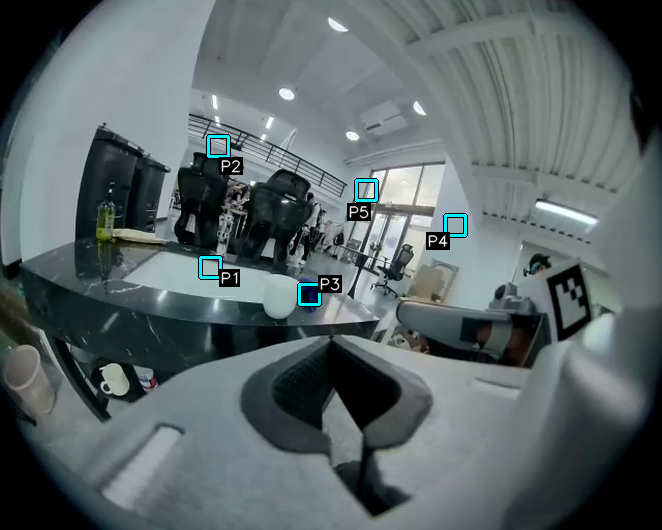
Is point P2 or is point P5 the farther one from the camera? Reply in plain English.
In terms of distance to the camera, between point P2 and point P5 the larger belongs to point P5.
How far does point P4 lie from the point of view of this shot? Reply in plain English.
The distance from the camera to point P4 comes out to 3.31 m.
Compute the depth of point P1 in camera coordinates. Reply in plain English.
From the look of it, point P1 is 0.46 m from the camera.
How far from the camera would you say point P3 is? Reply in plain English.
Point P3 sits 0.48 m from the camera.
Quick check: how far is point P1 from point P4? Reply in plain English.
Between point P1 and point P4, the distance is 4.69 m.
